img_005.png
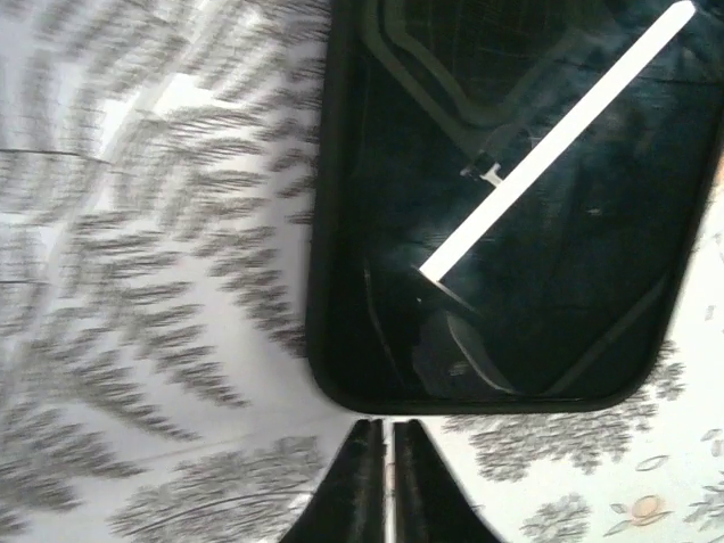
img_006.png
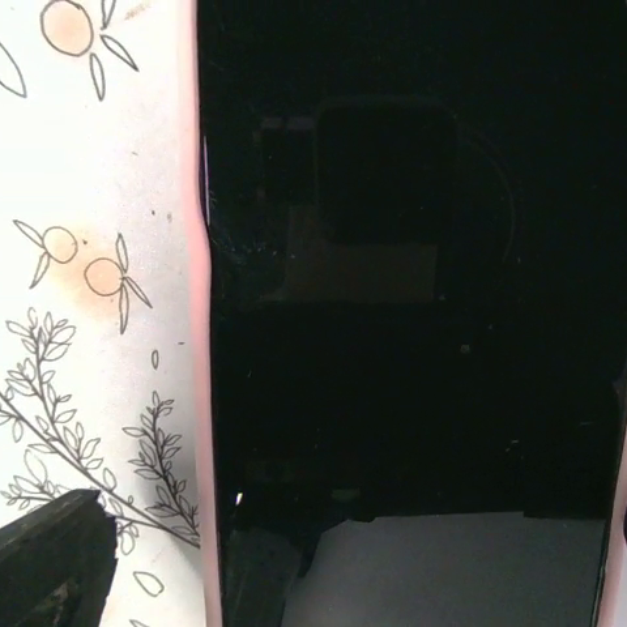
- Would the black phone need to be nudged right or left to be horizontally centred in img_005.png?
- left
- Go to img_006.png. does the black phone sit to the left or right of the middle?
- right
